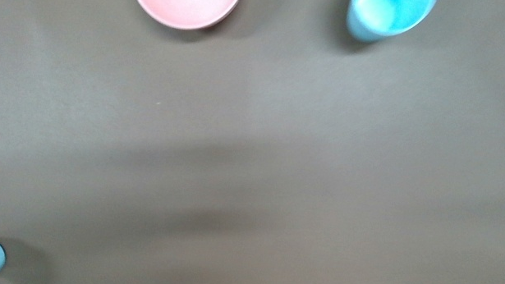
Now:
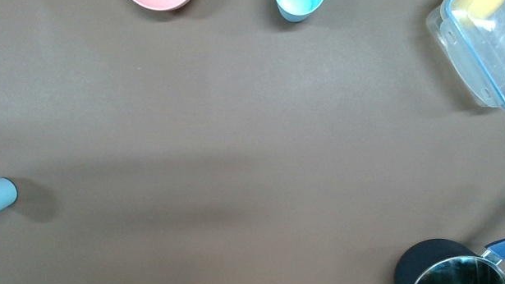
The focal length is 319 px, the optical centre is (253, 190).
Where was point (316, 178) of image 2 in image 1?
[389, 243]
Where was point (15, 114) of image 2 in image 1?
[2, 161]
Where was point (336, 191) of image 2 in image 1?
[414, 260]
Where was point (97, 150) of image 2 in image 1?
[104, 206]
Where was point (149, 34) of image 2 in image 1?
[172, 58]
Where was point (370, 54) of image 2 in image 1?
[472, 83]
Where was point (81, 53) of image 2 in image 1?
[85, 84]
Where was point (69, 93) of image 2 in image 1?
[69, 134]
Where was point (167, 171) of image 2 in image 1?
[194, 232]
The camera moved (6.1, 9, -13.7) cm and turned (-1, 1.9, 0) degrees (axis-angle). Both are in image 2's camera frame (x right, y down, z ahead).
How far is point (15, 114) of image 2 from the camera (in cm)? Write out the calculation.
Same point in image 1: (2, 161)
Lens distortion: small
Without the rotation = (2, 161) rotated by (1, -1.9, 0) degrees = (-16, 155)
Shift in y = 155 − 114 = 41 px
Pixels from centre = 155 − 190 = -35 px
Depth = (focal length × move down − pixels from centre × move ahead) / shift = (319 × 9 − (-35) × (-13.7)) / 41 = (2871 − 479.5) / 41 = 2391.5 / 41 = 58.3 cm
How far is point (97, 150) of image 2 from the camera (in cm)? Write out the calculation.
Same point in image 1: (104, 206)
Lens distortion: small
Without the rotation = (104, 206) rotated by (1, -1.9, 0) degrees = (91, 201)
Shift in y = 201 − 150 = 51 px
Pixels from centre = 201 − 190 = 11 px
Depth = (focal length × move down − pixels from centre × move ahead) / shift = (319 × 9 − 11 × (-13.7)) / 51 = (2871 − (-150.7)) / 51 = 3021.7 / 51 = 59.2 cm
